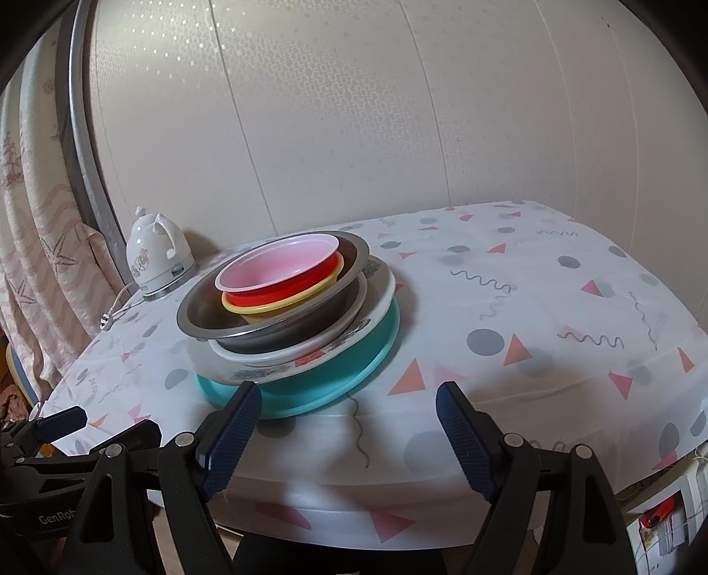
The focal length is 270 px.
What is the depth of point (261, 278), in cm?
26.1
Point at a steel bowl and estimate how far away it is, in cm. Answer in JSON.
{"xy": [202, 318], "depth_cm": 21.1}
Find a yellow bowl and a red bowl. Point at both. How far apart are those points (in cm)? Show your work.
Yellow bowl: pixel (264, 308), depth ≈ 19.4 cm
Red bowl: pixel (281, 290), depth ≈ 19.7 cm
Offset across the image ≈ 1.8 cm
Depth offset = 19.7 − 19.4 = 0.3 cm
Distance = √(offset across the image² + depth offset²) = √(1.8² + 0.3²) = 1.8 cm
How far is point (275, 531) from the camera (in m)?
0.109
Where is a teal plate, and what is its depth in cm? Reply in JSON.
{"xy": [298, 394], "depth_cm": 18.9}
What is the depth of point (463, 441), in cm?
8.3
